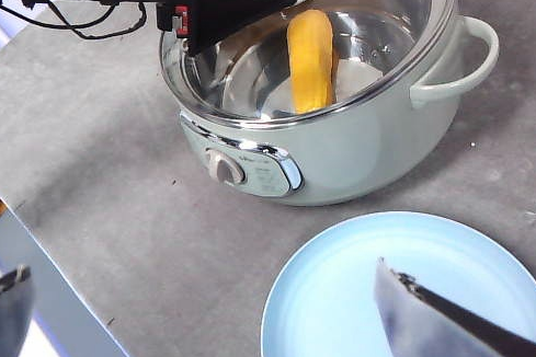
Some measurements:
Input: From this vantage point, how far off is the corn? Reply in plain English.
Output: 457 millimetres from the camera.
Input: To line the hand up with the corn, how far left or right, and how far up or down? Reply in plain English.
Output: You'd go 95 millimetres to the right and 42 millimetres up.
